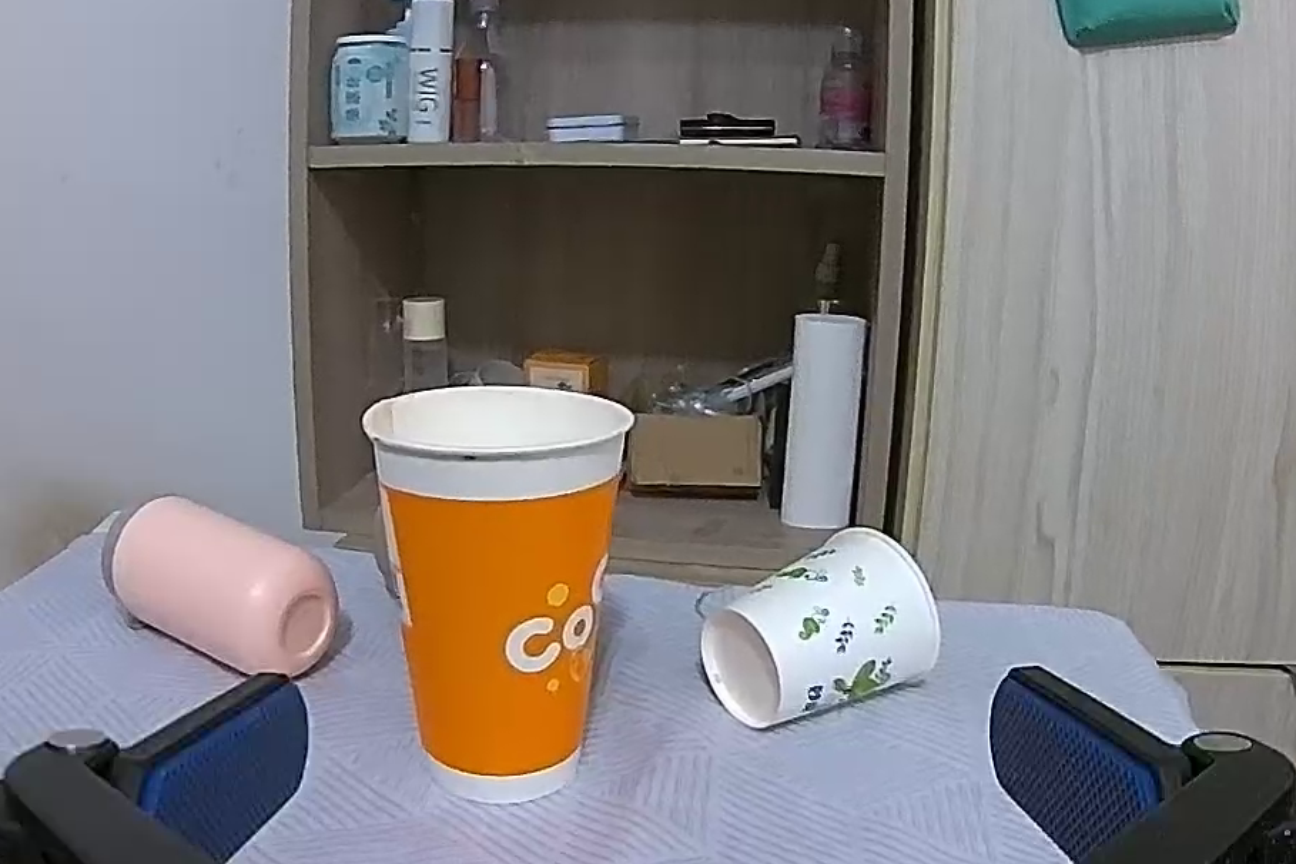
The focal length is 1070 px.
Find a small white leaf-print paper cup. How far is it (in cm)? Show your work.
Location: (823, 630)
Edges: (702, 667), (931, 588)
Span in pixels = √((931 − 702)² + (667 − 588)²) = 242 px
Actual span ≈ 10.0 cm
Depth = focal length × actual span / span in pixels = 1070 × 10.0 / 242 = 44.2 cm
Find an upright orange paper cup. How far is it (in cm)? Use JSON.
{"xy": [502, 595], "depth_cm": 33.1}
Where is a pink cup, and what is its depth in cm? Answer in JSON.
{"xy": [224, 605], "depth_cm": 41.6}
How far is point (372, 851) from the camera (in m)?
0.32
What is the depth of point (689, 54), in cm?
100.7
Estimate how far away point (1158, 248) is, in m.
0.67
